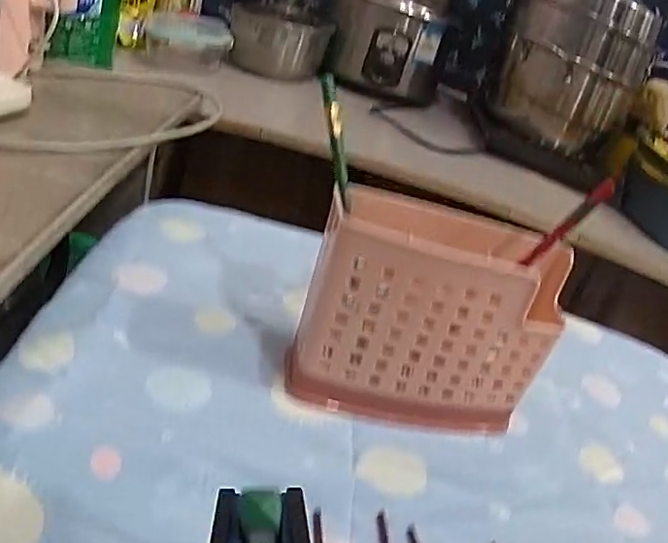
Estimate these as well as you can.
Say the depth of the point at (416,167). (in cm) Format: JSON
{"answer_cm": 82.6}
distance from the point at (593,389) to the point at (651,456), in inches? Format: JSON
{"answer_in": 3.6}
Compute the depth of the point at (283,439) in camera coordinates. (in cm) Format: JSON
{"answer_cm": 38.7}
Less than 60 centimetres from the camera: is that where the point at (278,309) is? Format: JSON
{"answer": true}
